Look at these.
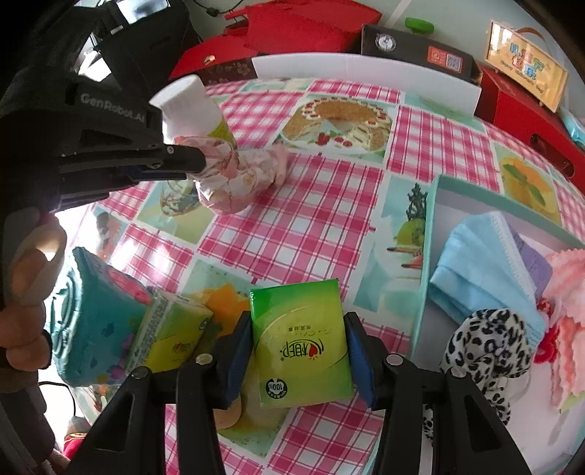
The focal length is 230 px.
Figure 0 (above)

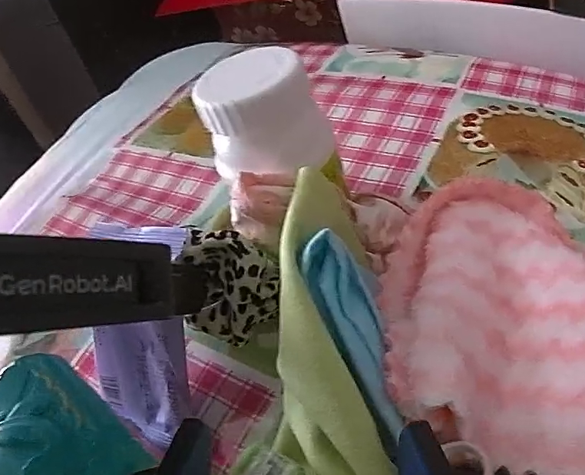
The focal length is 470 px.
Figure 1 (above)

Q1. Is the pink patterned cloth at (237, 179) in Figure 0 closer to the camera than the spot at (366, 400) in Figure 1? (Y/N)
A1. N

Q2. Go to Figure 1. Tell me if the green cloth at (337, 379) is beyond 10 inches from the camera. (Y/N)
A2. N

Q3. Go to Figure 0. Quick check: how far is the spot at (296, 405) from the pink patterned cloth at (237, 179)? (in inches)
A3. 6.1

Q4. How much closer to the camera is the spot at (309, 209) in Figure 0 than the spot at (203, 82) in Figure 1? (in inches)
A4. 1.4

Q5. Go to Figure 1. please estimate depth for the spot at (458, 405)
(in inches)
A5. 5.1

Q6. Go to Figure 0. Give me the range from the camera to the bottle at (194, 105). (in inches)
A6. 5.2

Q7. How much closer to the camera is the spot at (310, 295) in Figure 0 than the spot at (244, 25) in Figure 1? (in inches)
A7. 22.7

